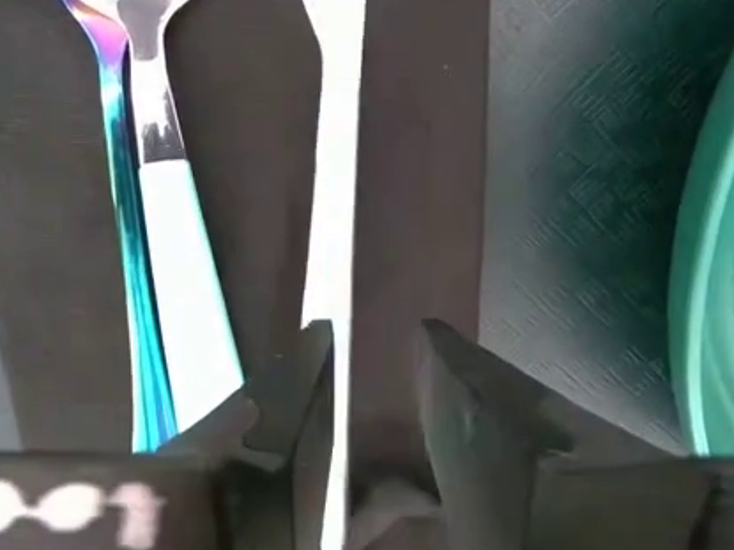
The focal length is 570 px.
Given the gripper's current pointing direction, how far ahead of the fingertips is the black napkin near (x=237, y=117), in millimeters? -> 38 mm
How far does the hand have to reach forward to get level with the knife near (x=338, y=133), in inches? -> 1.5 in
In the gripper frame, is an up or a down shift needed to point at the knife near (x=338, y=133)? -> up
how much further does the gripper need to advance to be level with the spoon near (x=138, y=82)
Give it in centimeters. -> 3.3 cm
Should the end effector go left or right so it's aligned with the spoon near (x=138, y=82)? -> left
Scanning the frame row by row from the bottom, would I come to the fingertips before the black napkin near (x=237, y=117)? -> yes
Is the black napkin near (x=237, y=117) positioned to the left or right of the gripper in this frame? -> left
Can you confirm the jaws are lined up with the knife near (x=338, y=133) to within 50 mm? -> yes
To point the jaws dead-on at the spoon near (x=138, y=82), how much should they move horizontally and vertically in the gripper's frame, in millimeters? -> 52 mm to the left / 47 mm up
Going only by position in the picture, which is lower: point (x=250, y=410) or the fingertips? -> point (x=250, y=410)
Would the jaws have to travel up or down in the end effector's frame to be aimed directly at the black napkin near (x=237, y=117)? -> up
